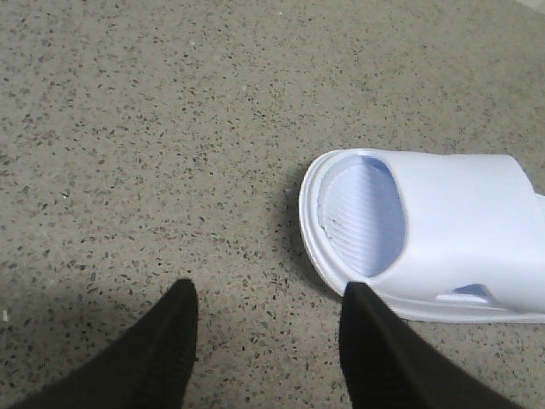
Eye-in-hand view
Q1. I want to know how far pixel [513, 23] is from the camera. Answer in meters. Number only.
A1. 0.462

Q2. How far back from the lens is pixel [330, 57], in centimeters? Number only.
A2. 31.9

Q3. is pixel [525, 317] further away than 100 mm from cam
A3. yes

